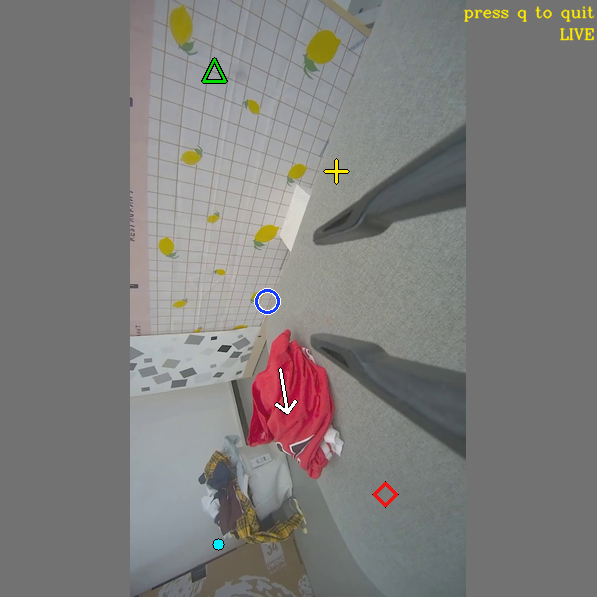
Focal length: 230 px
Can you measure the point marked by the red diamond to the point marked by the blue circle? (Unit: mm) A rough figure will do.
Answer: 1026 millimeters
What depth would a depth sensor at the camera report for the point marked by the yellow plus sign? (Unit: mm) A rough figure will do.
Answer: 326 millimeters
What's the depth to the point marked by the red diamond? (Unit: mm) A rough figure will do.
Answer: 257 millimeters
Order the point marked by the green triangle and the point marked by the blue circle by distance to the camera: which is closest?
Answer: The point marked by the green triangle
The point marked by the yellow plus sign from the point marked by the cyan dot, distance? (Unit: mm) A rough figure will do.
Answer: 2020 millimeters
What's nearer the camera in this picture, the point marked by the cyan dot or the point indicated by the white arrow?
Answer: The point indicated by the white arrow
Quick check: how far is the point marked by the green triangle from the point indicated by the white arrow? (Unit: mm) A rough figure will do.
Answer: 817 millimeters
